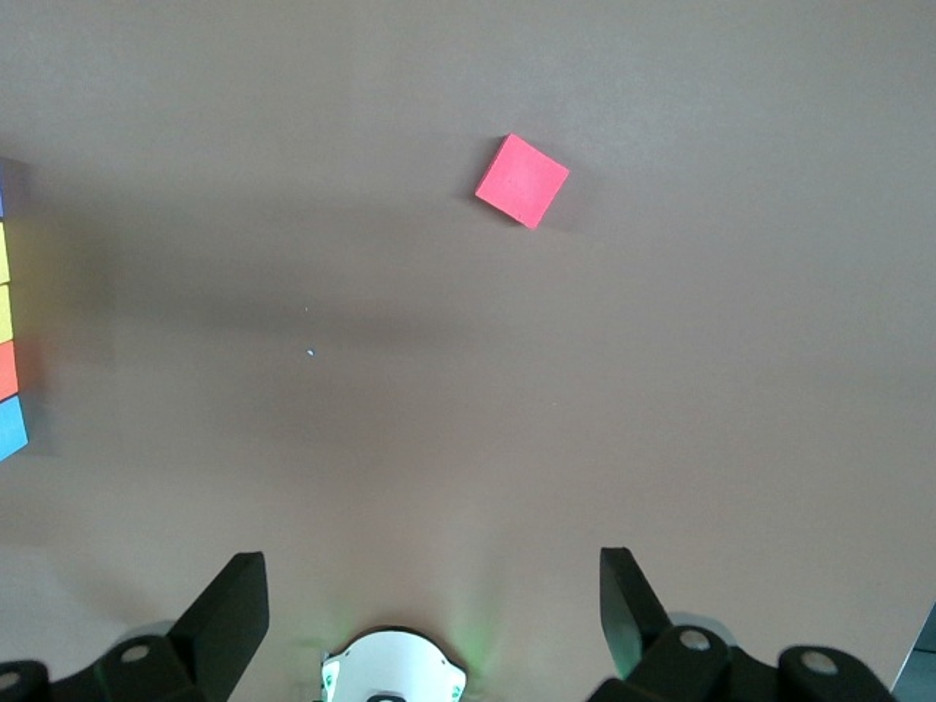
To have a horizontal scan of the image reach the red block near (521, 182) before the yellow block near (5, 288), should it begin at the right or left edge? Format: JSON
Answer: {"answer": "right"}
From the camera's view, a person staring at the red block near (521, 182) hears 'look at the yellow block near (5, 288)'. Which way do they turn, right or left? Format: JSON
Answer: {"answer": "left"}
